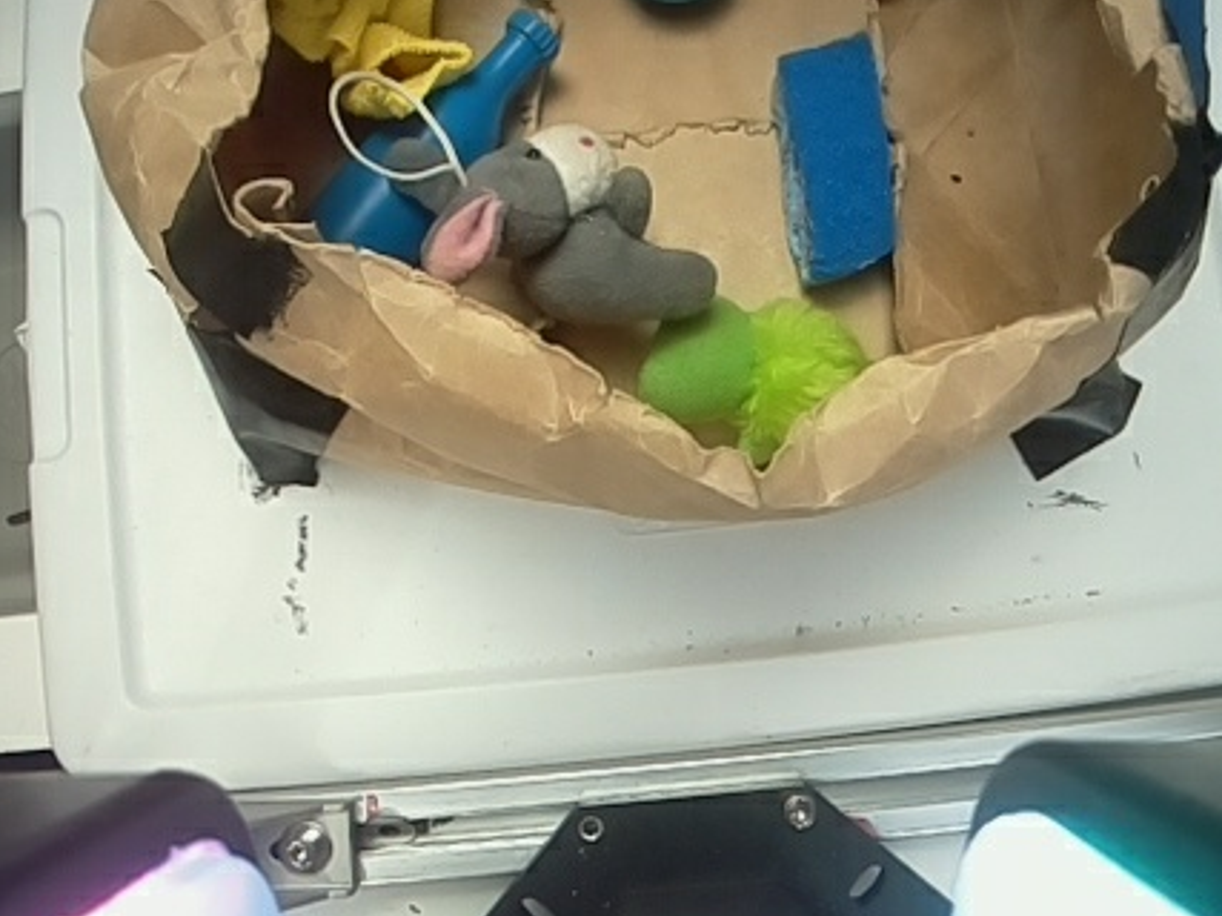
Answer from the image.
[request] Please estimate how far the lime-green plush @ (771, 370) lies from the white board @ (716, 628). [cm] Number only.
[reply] 7.8
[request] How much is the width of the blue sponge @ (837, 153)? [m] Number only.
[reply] 0.030
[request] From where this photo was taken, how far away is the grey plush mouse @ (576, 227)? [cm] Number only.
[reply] 22.9
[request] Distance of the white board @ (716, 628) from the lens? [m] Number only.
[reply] 0.276
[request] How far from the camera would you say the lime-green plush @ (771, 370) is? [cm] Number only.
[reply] 24.7
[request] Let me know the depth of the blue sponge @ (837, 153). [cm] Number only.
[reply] 26.2
